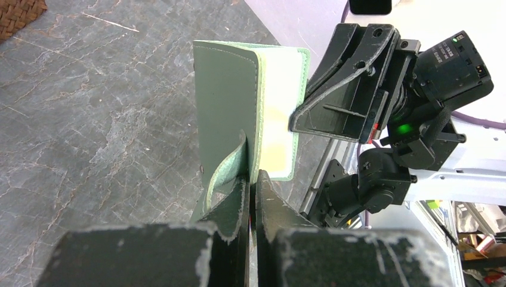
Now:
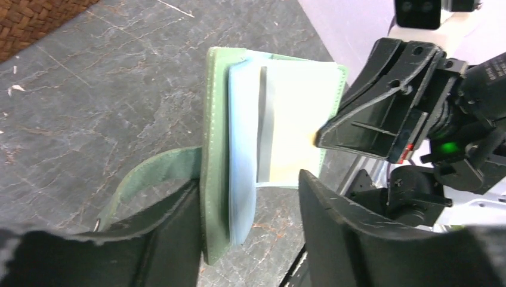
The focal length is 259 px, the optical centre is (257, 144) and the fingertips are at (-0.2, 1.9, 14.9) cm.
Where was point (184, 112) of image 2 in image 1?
[139, 130]
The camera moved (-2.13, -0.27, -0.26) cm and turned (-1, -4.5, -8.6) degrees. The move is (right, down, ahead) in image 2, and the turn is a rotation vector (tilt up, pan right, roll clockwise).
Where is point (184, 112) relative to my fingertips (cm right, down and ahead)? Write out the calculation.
In image 1: (139, 130)
Lens distortion: small
Corrected for the turn = (139, 130) rotated by (1, 4.5, 8.6) degrees = (166, 110)
Parallax in x = 166 - 184 = -18 px
Pixels from centre = 166 - 257 = -91 px
Depth = (focal length * move right - pixels from centre * move ahead) / parallax = (259 * (-2.13) - (-91) * (-0.26)) / (-18) = (-551.67 - 23.66) / (-18) = -575.33 / (-18) = 32.0 cm
Right of the camera = (x - centre x) * depth / focal length = (184 - 257) * 32.0 / 259 = -9.0 cm
Down from the camera = (y - centre y) * depth / focal length = (112 - 144) * 32.0 / 259 = -4.0 cm
From the fingertips = (right, down, depth) - fingertips = (-9.0, -4.0, 32.0) - (-0.2, 1.9, 14.9) = (-8.8, -5.9, 17.1) cm
Is that point where the fingertips would close? no
